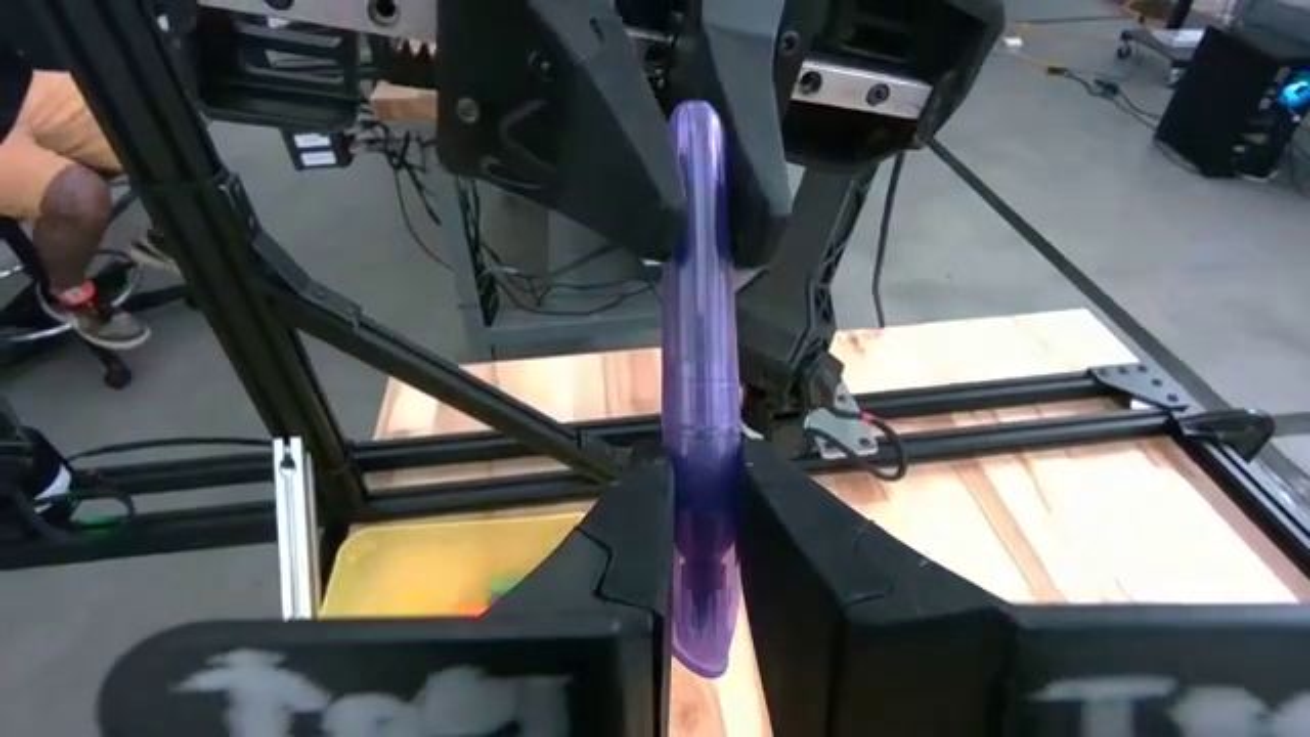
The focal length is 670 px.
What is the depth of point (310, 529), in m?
0.476
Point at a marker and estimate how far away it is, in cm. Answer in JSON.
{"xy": [696, 306], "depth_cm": 9.4}
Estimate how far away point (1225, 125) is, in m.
2.709
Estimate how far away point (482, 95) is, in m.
0.134
